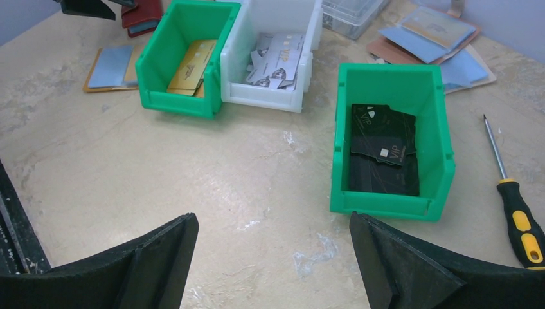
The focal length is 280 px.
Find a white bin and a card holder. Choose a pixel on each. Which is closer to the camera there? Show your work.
White bin: at (273, 16), depth: about 45.6 cm
Card holder: at (141, 17), depth: about 53.1 cm
Compare the depths: 45.6 < 53.1
Answer: white bin
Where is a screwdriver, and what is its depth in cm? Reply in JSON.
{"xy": [527, 236], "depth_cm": 29.2}
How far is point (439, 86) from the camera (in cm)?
32.2
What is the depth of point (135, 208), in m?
0.391
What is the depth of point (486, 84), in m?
0.406
